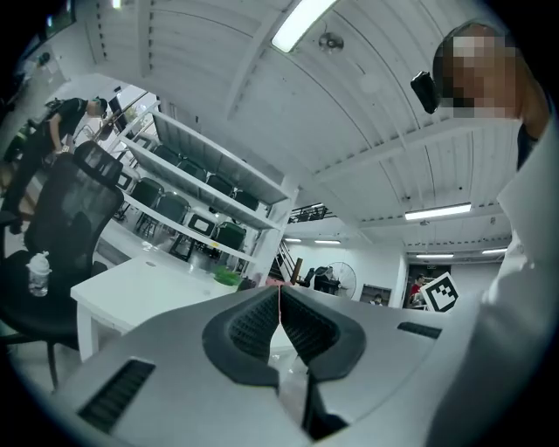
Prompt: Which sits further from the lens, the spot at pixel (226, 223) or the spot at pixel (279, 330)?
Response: the spot at pixel (226, 223)

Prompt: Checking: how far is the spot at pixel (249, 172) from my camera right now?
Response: 1.44m

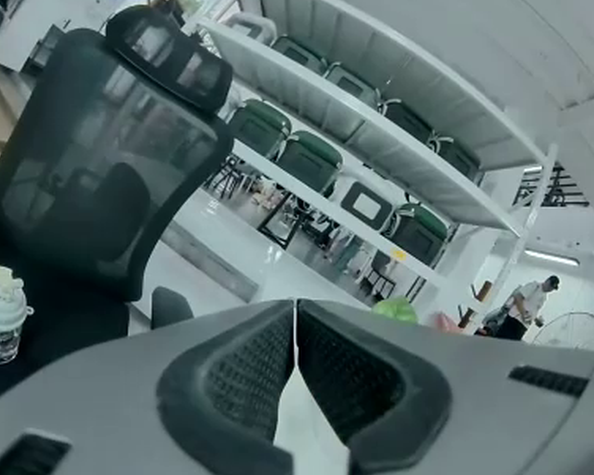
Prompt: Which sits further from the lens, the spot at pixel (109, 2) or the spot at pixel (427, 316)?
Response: the spot at pixel (109, 2)

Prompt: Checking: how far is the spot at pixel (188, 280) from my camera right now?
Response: 1.45m

